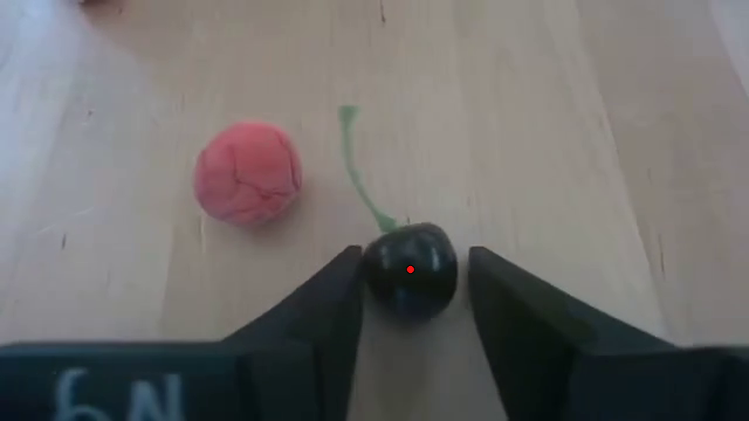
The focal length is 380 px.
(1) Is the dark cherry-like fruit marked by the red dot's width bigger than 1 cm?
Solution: yep
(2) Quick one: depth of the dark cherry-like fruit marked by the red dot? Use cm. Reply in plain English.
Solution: The range from the camera to the dark cherry-like fruit marked by the red dot is 8.4 cm.
